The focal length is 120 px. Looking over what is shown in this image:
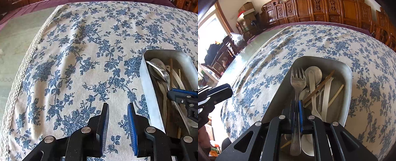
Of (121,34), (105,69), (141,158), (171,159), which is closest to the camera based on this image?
(171,159)

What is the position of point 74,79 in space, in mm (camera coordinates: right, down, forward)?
(-57, -1, 276)

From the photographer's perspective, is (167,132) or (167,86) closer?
(167,132)

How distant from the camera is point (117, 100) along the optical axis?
0.786 ft

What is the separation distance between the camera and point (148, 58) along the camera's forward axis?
254 mm

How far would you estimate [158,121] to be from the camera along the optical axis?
0.17 meters

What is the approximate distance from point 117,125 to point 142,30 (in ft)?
1.05

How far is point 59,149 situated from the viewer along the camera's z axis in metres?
0.07

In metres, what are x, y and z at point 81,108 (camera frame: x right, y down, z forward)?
(-0.036, 0.054, 0.237)

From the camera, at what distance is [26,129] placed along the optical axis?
8.40 inches

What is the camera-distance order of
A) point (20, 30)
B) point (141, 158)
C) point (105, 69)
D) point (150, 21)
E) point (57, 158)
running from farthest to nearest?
point (20, 30)
point (150, 21)
point (105, 69)
point (141, 158)
point (57, 158)

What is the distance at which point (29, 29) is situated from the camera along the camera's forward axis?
0.44m

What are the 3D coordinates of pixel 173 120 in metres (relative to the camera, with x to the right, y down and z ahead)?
(0.142, 0.080, 0.199)

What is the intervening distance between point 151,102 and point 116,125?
0.250 feet

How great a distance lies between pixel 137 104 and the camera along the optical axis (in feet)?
0.76

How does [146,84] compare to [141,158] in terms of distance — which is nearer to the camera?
[141,158]

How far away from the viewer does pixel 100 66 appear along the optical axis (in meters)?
0.29

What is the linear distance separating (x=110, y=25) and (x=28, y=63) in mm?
294

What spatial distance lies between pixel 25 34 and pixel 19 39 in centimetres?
3.7

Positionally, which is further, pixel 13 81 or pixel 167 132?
pixel 13 81

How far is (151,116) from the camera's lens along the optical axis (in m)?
0.20

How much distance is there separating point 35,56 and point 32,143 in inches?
9.54

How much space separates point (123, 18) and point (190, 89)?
0.35 metres
